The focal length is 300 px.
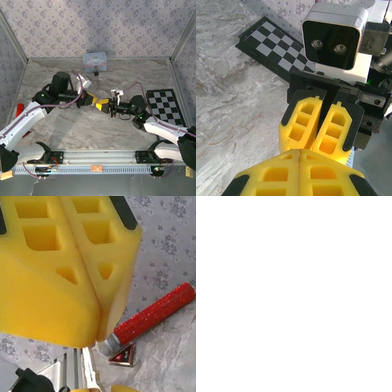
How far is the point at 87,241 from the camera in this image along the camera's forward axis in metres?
0.090

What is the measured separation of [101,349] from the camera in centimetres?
61.1

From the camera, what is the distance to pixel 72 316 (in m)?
0.081

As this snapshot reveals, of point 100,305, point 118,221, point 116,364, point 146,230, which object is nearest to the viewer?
point 100,305

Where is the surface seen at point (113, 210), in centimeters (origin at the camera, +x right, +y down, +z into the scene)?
(0.5, -2.9, 10.3)

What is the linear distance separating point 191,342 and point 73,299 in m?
0.482

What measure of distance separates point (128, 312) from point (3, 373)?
1.299ft

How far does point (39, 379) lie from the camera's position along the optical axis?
431 mm

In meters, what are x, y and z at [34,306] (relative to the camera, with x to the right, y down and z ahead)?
(-0.018, 0.004, 0.085)

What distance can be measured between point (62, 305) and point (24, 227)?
0.086ft

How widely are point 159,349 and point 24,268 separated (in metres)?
0.504

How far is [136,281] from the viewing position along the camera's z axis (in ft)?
2.372

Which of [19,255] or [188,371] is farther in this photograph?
[188,371]

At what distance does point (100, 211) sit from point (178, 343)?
18.62 inches

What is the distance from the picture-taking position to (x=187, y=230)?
695 millimetres

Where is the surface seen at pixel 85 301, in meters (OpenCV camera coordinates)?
(-0.003, 0.002, 0.078)

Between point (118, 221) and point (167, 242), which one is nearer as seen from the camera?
point (118, 221)

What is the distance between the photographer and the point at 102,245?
3.60 inches

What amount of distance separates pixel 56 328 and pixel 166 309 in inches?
21.71

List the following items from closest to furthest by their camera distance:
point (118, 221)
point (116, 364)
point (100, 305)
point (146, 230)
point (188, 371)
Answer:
point (100, 305) < point (118, 221) < point (188, 371) < point (116, 364) < point (146, 230)

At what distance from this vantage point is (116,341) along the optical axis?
0.606 metres

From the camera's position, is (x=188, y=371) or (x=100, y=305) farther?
(x=188, y=371)

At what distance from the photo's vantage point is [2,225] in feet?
0.279
